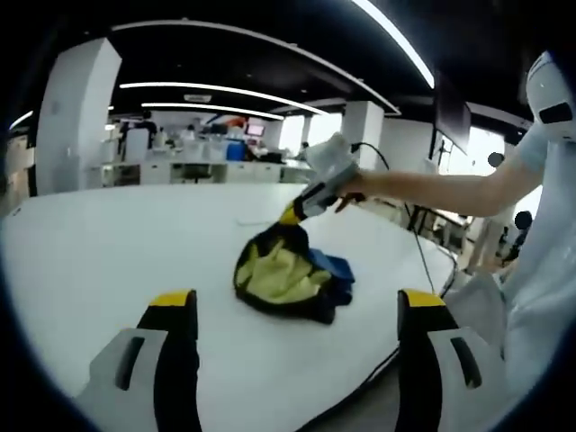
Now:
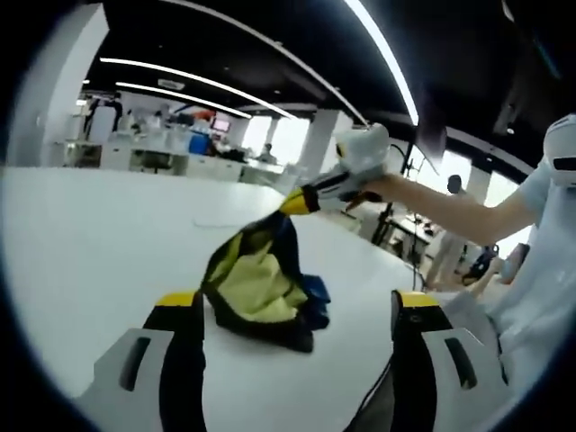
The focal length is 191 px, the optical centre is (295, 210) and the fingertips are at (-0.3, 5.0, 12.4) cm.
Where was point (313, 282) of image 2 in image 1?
[339, 264]
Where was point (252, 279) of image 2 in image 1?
[271, 272]
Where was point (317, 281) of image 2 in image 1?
[343, 263]
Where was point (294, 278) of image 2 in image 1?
[314, 265]
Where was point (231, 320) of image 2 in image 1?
[260, 305]
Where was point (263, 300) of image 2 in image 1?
[286, 284]
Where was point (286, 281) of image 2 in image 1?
[308, 264]
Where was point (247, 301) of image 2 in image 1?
[270, 289]
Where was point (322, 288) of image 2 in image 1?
[347, 269]
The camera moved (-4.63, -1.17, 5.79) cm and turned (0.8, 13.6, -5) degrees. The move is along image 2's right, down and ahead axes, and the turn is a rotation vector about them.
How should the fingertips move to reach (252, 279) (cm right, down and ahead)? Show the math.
In image 1: (271, 272)
Lens distortion: too large to triangulate
Depth by eye ≈ 25.9 cm
Right of the camera ≈ -6.3 cm
Down from the camera ≈ 10.0 cm
Offset = (right, down, depth) - fingertips = (-6.3, 10.0, 25.9) - (-0.3, 5.0, 12.4) = (-6.0, 5.0, 13.5) cm
Between the fingers? no
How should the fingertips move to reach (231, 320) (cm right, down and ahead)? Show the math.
In image 1: (260, 305)
Lens distortion: too large to triangulate
Depth by eye ≈ 22.0 cm
Right of the camera ≈ -8.7 cm
Down from the camera ≈ 15.1 cm
Offset = (right, down, depth) - fingertips = (-8.7, 15.1, 22.0) - (-0.3, 5.0, 12.4) = (-8.4, 10.1, 9.6) cm
Between the fingers? no
